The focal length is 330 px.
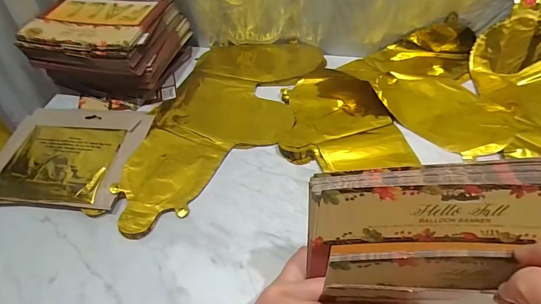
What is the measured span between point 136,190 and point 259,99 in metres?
0.23

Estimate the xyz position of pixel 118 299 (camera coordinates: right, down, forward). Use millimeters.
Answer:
(-160, 155, 334)

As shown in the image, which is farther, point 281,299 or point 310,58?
point 310,58

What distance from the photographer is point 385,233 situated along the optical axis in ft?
0.79

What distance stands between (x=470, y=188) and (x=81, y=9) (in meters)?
0.60

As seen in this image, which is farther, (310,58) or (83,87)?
(310,58)

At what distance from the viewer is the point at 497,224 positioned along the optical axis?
0.24 meters

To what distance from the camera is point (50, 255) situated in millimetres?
360

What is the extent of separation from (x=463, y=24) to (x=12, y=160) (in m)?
0.72

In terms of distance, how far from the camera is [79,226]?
1.253 feet

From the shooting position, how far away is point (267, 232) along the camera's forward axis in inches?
14.73

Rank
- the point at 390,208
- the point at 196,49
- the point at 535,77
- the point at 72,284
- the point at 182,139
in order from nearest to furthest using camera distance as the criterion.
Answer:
the point at 390,208 → the point at 72,284 → the point at 182,139 → the point at 535,77 → the point at 196,49

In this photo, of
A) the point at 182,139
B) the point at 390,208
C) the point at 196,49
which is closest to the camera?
the point at 390,208

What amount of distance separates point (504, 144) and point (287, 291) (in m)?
0.36

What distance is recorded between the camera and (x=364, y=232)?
238 mm

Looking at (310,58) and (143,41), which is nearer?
(143,41)

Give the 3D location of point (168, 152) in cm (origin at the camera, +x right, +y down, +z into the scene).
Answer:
(-14.2, 0.1, 44.6)

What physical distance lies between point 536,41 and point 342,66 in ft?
0.94

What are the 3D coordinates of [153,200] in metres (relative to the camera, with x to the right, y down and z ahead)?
(-0.144, 0.060, 0.395)

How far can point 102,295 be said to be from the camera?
33.2 cm

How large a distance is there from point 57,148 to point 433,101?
541 mm

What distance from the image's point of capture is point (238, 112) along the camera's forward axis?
0.49 m

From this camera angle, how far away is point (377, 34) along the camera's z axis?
55.6 cm
